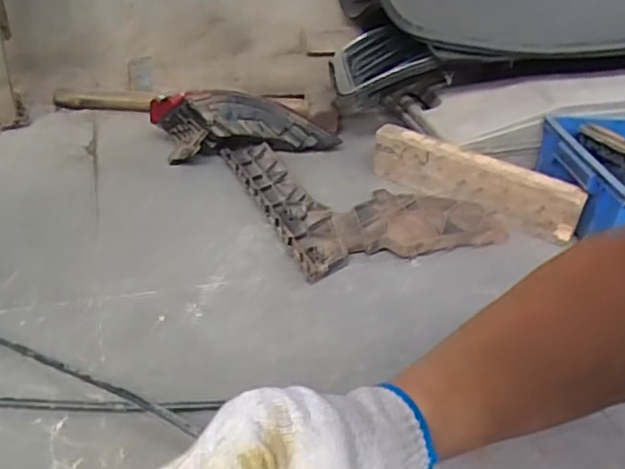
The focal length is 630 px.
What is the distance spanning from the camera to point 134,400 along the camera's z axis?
0.704 meters

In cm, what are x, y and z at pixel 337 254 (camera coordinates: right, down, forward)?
(3.7, 2.8, 94.6)

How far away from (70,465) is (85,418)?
5.6cm

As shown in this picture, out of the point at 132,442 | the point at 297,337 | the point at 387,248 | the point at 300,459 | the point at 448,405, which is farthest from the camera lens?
the point at 387,248

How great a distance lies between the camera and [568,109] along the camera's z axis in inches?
44.24

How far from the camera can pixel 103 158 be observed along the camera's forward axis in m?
1.215

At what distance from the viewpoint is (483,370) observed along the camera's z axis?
349 mm

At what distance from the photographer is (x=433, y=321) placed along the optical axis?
860 millimetres

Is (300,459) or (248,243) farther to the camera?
(248,243)

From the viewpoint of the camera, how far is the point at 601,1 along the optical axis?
3.859ft

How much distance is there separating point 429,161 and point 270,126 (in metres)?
0.306

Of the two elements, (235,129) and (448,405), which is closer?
(448,405)

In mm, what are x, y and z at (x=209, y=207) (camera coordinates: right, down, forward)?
(-173, -46, 1047)

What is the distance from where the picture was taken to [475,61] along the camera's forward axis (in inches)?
43.54

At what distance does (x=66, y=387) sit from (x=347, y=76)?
771 mm

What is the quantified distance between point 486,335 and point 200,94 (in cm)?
88.8

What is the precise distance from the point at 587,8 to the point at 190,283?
892mm

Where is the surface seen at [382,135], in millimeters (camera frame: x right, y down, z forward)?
(126, -180, 1137)

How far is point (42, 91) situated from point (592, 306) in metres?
1.475

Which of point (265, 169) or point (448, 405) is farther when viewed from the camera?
point (265, 169)

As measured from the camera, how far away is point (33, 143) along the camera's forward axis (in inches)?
47.75

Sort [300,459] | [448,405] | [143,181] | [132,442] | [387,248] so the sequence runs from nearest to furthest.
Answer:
1. [300,459]
2. [448,405]
3. [132,442]
4. [387,248]
5. [143,181]

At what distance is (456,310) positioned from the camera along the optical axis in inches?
34.71
